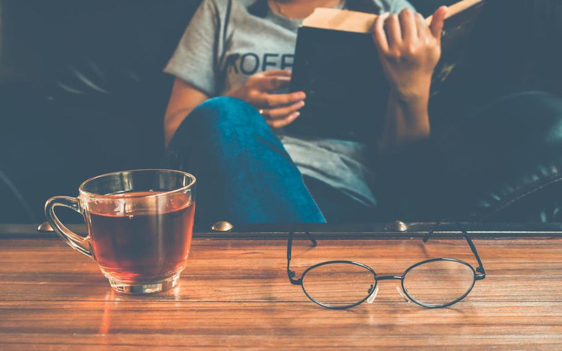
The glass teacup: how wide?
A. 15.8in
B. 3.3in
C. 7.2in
B
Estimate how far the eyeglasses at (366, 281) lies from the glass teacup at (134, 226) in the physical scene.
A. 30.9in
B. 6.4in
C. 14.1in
B
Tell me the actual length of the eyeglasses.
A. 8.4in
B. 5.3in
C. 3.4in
B
